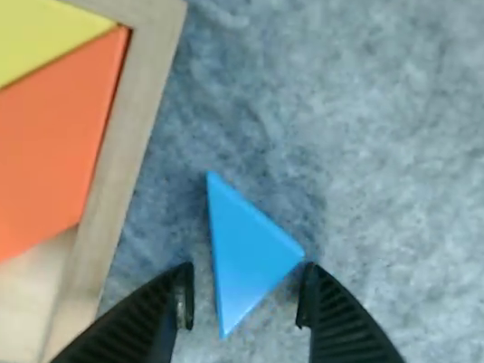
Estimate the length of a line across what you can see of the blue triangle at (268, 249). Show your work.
Physical size ≈ 2.5 cm
Endpoints: (212, 255), (301, 247)
Size in pixels = √((301 − 212)² + (255 − 247)²) = 89 px
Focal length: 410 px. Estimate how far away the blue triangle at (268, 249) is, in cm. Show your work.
Depth = focal length × physical size ÷ size in pixels = 410 × 2.5 ÷ 89 = 11.5 cm
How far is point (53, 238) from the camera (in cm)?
10.8
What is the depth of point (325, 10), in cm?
10.5
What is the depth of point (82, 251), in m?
0.105
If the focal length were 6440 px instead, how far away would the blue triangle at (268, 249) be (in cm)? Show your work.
Depth = focal length × physical size ÷ size in pixels = 6440 × 2.5 ÷ 89 = 180.9 cm
